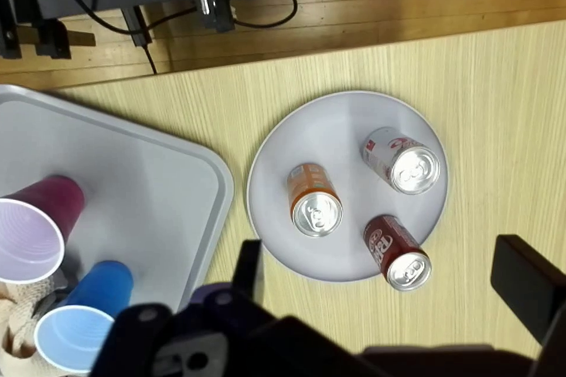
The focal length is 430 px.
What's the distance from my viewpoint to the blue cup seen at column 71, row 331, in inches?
The camera is 19.9 inches from the blue cup seen at column 71, row 331.

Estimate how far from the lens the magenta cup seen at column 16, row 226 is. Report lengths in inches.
The depth is 18.7 inches.

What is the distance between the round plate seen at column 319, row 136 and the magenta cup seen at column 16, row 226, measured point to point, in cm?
Straight line: 35.9 centimetres.

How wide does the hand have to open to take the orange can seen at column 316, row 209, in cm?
Maybe 5.2 centimetres.

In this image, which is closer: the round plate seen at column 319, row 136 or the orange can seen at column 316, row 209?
Pretty sure it's the orange can.

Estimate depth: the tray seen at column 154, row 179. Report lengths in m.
Around 0.527 metres.

